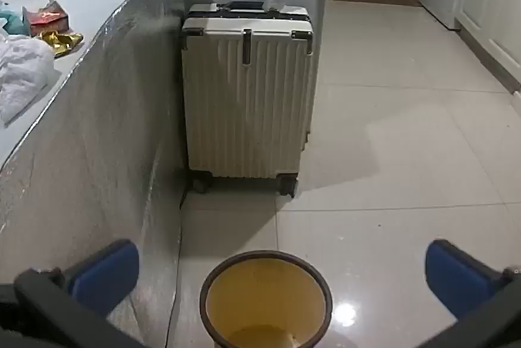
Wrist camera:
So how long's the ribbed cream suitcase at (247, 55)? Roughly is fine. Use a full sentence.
At its longest, the ribbed cream suitcase at (247, 55) measures roughly 53 centimetres.
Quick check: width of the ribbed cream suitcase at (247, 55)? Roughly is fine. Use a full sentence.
In reality, the ribbed cream suitcase at (247, 55) is 35 centimetres wide.
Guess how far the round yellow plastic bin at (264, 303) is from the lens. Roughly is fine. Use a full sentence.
The distance between the lens and the round yellow plastic bin at (264, 303) is 96 centimetres.
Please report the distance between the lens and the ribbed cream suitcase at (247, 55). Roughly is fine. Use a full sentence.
The depth of the ribbed cream suitcase at (247, 55) is 113 centimetres.
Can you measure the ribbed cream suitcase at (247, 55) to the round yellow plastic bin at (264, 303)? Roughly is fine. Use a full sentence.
A straight line from the ribbed cream suitcase at (247, 55) to the round yellow plastic bin at (264, 303) would be 62 centimetres long.
